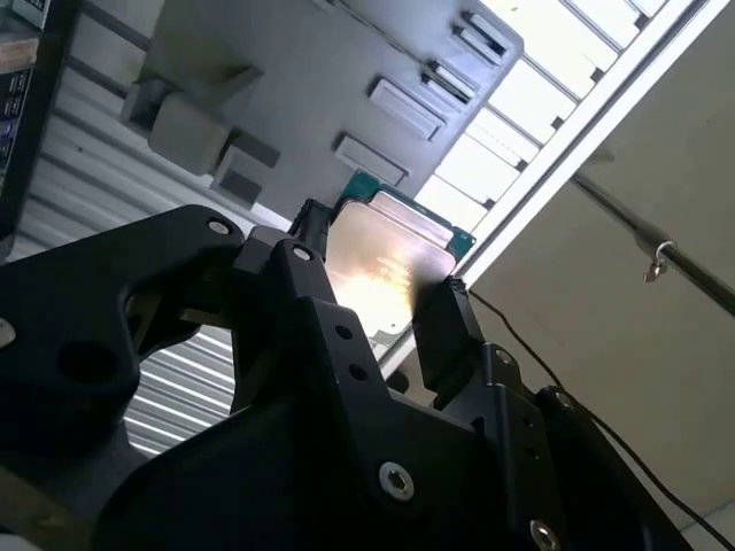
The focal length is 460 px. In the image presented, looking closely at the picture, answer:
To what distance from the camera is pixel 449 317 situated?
139 mm

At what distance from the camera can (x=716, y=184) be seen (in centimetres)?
124.3

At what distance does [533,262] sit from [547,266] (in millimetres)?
48

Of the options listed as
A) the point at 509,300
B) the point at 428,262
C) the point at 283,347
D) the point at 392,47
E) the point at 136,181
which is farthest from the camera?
the point at 509,300

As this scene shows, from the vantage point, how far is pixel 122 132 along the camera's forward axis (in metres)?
0.343

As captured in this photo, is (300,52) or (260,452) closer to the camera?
(260,452)

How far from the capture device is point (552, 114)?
0.342m

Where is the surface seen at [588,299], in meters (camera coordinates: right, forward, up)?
(0.697, 1.420, -0.077)

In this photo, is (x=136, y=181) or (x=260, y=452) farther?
(x=136, y=181)

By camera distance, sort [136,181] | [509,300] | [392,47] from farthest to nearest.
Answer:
1. [509,300]
2. [136,181]
3. [392,47]

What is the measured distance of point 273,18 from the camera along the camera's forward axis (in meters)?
0.300

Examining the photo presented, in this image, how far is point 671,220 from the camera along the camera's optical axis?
129.6cm

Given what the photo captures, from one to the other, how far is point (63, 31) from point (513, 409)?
1.168 feet

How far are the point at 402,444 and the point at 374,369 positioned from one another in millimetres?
16

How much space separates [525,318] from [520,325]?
30 millimetres

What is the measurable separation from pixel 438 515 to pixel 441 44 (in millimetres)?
312

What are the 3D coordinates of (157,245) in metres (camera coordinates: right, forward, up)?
(-0.041, 0.089, 0.006)

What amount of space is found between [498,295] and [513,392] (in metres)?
1.365

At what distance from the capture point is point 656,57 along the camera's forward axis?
12.53 inches

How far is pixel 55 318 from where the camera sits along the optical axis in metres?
0.064

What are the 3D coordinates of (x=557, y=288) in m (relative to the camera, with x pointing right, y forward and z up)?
(0.590, 1.400, -0.044)

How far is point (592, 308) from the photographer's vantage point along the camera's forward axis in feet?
4.721
